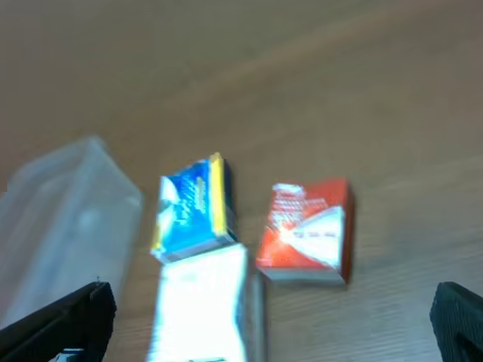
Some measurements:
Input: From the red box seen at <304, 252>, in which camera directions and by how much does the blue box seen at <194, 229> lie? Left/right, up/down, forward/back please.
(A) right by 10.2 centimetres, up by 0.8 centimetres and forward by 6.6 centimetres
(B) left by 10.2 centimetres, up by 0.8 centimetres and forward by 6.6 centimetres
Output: (B)
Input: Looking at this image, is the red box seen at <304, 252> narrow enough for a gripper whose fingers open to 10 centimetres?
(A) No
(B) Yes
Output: (B)
